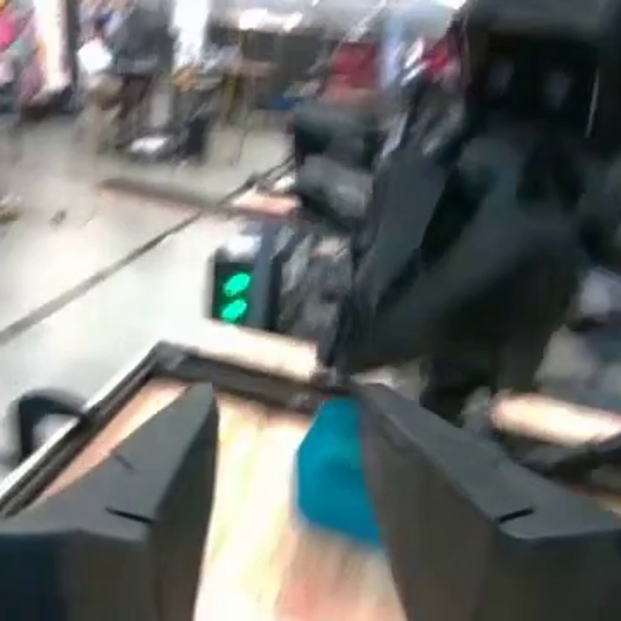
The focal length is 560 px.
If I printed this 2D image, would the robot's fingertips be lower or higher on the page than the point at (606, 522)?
Higher
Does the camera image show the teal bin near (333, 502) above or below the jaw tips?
Below
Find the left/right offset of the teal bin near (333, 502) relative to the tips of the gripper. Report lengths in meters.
0.071 m right
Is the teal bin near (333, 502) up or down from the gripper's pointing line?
Down
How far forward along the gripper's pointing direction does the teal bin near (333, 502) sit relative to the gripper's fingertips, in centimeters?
Roughly 32.5 cm
